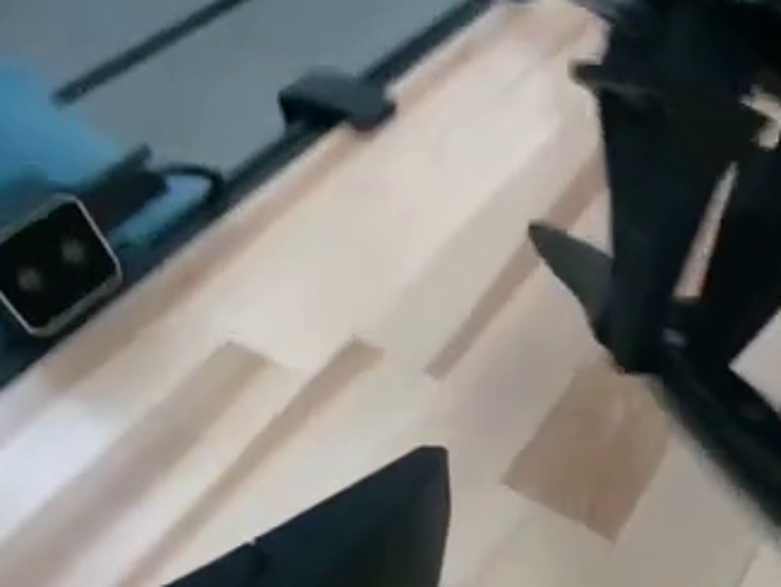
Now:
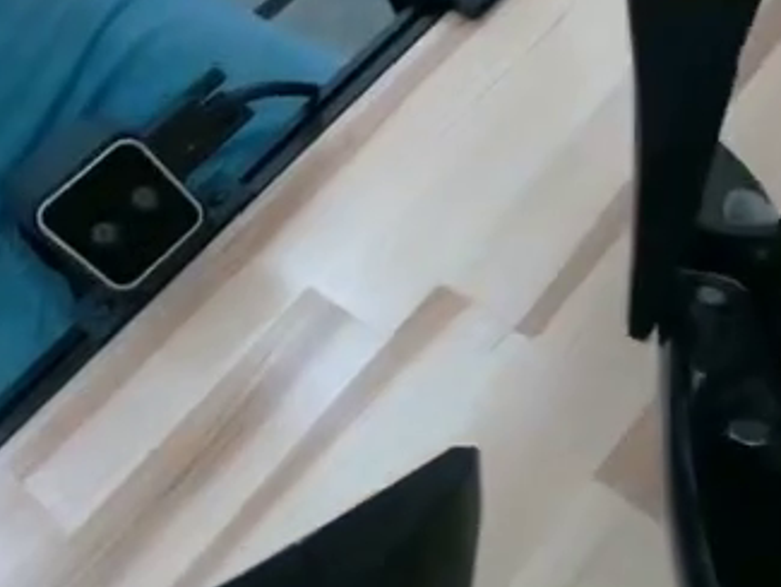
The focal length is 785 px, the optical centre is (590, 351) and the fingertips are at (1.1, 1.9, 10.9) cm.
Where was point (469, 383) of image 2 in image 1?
[386, 416]
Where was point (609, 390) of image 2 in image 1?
[506, 418]
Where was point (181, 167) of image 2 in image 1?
[107, 227]
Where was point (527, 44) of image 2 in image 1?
[415, 154]
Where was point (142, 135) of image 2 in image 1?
[80, 195]
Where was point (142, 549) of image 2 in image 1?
[54, 575]
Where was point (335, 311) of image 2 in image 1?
[254, 358]
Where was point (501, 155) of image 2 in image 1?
[399, 238]
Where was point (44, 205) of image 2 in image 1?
out of view
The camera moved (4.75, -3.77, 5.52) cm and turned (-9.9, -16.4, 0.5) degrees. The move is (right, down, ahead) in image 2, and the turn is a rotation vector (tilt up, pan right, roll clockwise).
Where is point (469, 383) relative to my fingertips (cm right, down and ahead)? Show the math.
Same point in image 1: (386, 416)
Lens distortion: small
Corrected for the turn = (386, 416) rotated by (9.9, 16.4, -0.5) degrees = (616, 280)
Disparity in x = 616 - 469 = 147 px
Pixels from centre = 616 - 590 = 26 px
Depth = (focal length × move right - pixels from centre × move ahead) / disparity = (785 × 4.75 - 26 × 5.52) / 147 = (3728.75 - 143.52) / 147 = 3585.23 / 147 = 24.4 cm
Right of the camera = (x - centre x) × depth / focal length = (469 - 590) × 24.4 / 785 = -3.8 cm
Down from the camera = (y - centre y) × depth / focal length = (383 - 351) × 24.4 / 785 = 1.0 cm
Offset = (right, down, depth) - fingertips = (-3.8, 1.0, 24.4) - (1.1, 1.9, 10.9) = (-4.9, -0.9, 13.5) cm
If I closed now, would that point be between the fingertips? no
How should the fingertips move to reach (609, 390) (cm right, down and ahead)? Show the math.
Same point in image 1: (506, 418)
Lens distortion: small
Corrected for the turn = (506, 418) rotated by (9.9, 16.4, -0.5) degrees = (733, 281)
Disparity in x = 733 - 609 = 124 px
Pixels from centre = 733 - 590 = 143 px
Depth = (focal length × move right - pixels from centre × move ahead) / disparity = (785 × 4.75 - 143 × 5.52) / 124 = (3728.75 - 789.36) / 124 = 2939.39 / 124 = 23.7 cm
Right of the camera = (x - centre x) × depth / focal length = (609 - 590) × 23.7 / 785 = 0.6 cm
Down from the camera = (y - centre y) × depth / focal length = (390 - 351) × 23.7 / 785 = 1.2 cm
Offset = (right, down, depth) - fingertips = (0.6, 1.2, 23.7) - (1.1, 1.9, 10.9) = (-0.5, -0.7, 12.8) cm
If I closed now, would that point be between the fingertips? no
